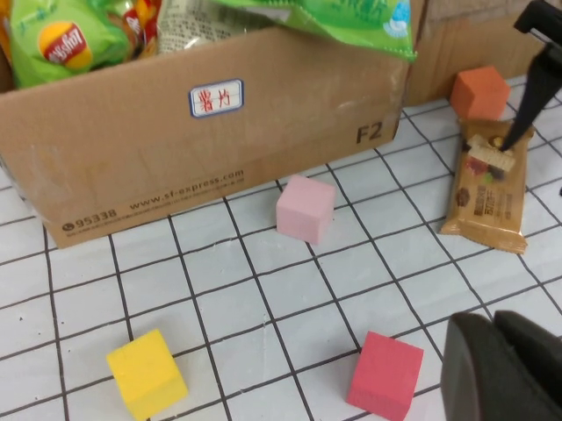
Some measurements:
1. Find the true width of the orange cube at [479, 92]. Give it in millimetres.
52 mm wide.
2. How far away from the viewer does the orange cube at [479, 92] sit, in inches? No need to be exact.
It's 19 in away.
